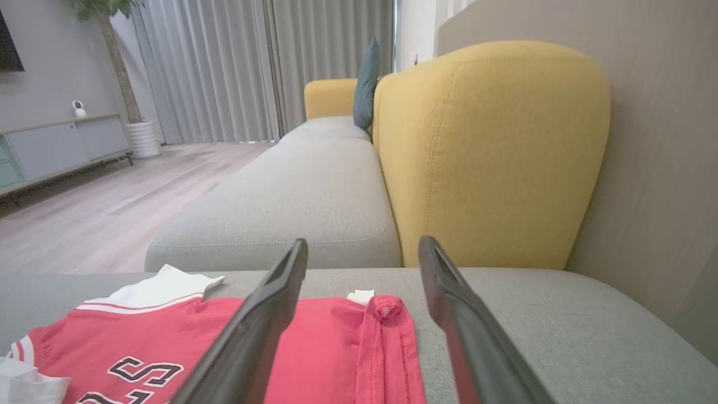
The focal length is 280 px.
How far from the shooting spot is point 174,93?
3.348 m

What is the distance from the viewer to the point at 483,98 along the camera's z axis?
1.289 feet

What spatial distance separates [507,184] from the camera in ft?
1.433

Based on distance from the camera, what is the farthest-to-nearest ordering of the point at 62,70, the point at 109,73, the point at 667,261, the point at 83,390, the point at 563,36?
the point at 109,73 > the point at 62,70 > the point at 563,36 > the point at 667,261 > the point at 83,390

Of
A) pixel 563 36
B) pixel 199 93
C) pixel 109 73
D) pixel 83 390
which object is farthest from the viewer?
pixel 199 93

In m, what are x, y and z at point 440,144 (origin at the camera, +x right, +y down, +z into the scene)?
(0.126, -0.124, 0.428)

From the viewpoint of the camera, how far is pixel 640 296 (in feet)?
1.305

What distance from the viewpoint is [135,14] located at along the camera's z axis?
9.760 ft

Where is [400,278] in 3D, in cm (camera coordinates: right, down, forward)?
(5.8, 7.7, 39.1)

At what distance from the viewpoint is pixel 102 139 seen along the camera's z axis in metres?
2.311

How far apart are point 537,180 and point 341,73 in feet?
11.067

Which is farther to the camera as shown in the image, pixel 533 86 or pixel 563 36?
pixel 563 36

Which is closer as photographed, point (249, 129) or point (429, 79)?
point (429, 79)

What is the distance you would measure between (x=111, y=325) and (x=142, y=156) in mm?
3366

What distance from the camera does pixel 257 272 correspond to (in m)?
0.443

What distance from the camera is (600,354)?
0.869ft

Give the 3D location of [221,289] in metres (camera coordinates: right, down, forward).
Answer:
(-0.189, 0.090, 0.377)

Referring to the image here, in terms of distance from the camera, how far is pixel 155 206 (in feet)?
5.470

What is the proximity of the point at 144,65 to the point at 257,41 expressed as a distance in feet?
4.638

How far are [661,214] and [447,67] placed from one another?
370 mm

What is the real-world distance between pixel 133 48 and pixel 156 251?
3865 mm

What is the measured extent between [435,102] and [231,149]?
3.218m

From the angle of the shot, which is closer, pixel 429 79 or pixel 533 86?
pixel 533 86
